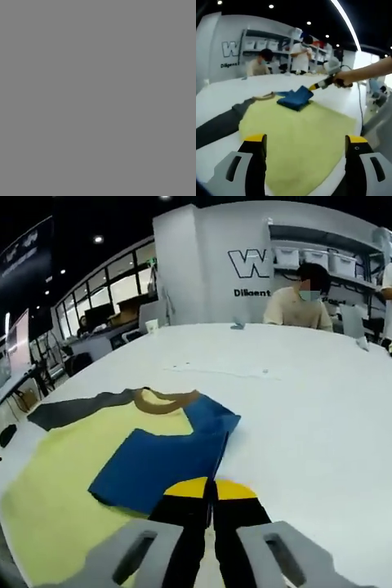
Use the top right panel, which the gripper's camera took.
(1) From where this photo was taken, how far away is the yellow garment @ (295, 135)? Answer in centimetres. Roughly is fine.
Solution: Around 23 centimetres
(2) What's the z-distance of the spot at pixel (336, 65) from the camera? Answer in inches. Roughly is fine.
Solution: Around 13 inches
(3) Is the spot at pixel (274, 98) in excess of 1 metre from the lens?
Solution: No
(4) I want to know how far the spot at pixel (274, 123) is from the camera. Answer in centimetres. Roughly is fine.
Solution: Around 26 centimetres
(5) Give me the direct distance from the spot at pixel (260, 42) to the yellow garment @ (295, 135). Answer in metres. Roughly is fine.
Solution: Around 2.43 metres
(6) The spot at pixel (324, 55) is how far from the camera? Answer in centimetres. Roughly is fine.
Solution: Around 400 centimetres
